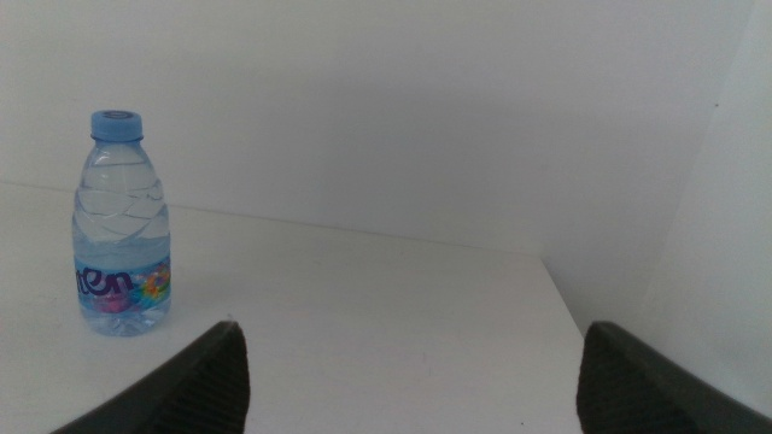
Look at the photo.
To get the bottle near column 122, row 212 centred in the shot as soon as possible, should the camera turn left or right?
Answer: left
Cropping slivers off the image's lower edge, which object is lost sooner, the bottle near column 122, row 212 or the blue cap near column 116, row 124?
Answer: the bottle
